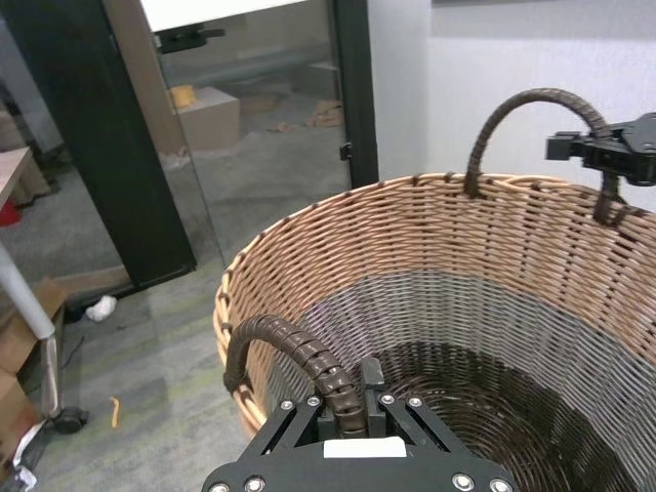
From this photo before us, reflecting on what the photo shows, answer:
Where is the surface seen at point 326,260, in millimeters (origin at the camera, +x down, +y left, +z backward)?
(12, -3, -447)

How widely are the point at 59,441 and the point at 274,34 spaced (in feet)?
4.99

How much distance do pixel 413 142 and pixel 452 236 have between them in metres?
1.44

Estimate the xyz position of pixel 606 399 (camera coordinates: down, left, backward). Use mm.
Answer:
(135, -256, -361)

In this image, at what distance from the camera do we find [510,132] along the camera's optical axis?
4.329 feet

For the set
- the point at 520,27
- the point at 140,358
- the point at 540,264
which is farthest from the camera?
the point at 140,358

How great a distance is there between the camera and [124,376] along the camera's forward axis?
4.612ft

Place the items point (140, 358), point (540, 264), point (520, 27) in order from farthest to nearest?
point (140, 358) > point (520, 27) > point (540, 264)

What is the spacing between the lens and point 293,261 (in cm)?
42.4

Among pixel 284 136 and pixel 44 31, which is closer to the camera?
pixel 44 31

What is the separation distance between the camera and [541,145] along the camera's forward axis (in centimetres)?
124.1

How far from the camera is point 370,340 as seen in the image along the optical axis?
0.49m

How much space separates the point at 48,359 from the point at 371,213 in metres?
1.39

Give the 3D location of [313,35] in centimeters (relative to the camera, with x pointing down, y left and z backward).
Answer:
(-86.2, 4.1, -160.6)

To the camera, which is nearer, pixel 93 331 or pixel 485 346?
pixel 485 346

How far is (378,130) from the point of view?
1.98 meters

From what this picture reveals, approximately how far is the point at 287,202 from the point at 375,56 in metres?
0.76

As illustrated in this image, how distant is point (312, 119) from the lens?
175.0cm

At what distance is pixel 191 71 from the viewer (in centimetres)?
124.4

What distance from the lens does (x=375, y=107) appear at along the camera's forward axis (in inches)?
75.79

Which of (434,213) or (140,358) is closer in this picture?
(434,213)

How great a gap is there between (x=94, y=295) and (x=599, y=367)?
1877 mm

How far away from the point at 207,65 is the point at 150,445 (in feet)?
3.87
